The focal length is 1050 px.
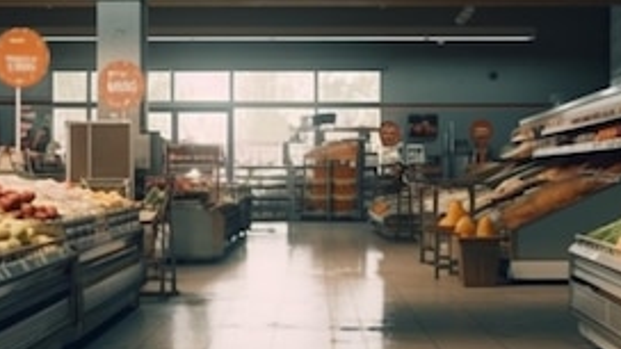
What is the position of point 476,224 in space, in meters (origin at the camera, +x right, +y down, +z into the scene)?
(1.80, 0.55, 11.44)

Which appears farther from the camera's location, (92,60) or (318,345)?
(92,60)

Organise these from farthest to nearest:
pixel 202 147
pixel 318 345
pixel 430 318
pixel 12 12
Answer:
pixel 12 12, pixel 202 147, pixel 430 318, pixel 318 345

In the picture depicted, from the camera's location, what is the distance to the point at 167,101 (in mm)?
26614

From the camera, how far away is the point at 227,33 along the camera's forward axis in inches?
907

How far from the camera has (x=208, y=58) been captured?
26.4m

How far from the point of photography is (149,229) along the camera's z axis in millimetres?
10899

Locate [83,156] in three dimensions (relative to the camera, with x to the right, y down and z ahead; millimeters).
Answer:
(-2356, -188, 10909)

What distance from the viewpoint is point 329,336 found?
760 cm

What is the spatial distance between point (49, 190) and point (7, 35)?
1.62 meters

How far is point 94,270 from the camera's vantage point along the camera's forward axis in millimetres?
7584

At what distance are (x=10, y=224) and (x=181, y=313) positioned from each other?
2881mm

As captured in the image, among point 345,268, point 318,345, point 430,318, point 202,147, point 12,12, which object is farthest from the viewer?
point 12,12

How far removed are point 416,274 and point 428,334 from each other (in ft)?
14.9

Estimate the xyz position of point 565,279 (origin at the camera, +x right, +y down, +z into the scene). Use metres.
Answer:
(2.69, 1.11, 11.11)

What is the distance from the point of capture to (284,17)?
23.7 metres

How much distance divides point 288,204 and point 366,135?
2.55m

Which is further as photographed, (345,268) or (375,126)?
(375,126)

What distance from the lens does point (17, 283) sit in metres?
5.59

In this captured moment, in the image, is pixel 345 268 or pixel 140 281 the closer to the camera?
pixel 140 281

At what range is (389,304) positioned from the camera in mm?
9430

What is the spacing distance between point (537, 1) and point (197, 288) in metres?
9.82

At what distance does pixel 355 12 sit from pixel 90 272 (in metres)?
17.1
